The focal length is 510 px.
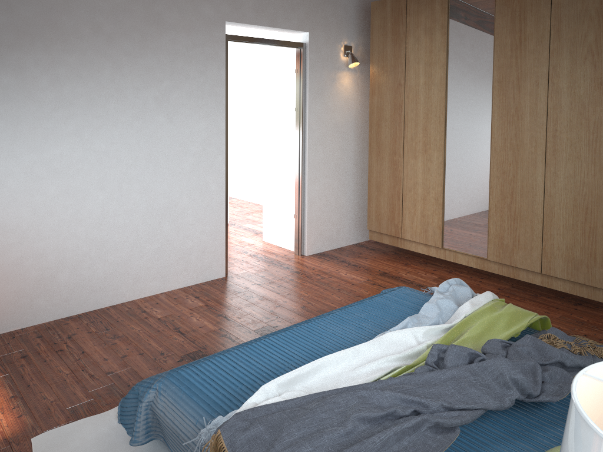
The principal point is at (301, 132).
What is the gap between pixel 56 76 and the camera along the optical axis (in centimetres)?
346

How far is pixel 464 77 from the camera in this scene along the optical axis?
437 cm

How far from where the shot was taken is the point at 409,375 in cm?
206

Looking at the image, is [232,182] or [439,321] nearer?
[439,321]

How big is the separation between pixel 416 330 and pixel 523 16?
2.62m

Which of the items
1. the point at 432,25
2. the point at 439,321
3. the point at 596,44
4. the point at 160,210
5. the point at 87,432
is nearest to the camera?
the point at 87,432

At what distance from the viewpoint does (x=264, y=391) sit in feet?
6.41

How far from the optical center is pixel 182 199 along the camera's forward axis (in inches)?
163

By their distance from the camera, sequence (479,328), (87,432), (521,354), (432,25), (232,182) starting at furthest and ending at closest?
(232,182)
(432,25)
(479,328)
(87,432)
(521,354)

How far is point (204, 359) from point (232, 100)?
5.89 meters

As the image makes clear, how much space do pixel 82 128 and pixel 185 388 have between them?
6.82 ft

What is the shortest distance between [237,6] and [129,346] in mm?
2738

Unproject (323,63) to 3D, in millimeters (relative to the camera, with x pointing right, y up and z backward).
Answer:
(219, 689, -5086)

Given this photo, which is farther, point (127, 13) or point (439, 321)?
point (127, 13)

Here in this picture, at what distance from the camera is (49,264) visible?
350cm

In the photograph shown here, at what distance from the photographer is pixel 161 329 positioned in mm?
3399

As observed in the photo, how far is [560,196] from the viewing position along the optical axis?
3.79 meters

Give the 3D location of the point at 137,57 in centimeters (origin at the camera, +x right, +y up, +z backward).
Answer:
(-122, 56, -383)

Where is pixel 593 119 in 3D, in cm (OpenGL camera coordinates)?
(205, 9, -361)

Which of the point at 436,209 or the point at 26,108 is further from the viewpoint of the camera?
the point at 436,209

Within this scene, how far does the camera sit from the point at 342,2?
5219 millimetres

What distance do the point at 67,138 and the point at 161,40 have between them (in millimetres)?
1009

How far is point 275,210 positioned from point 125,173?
1.99 m
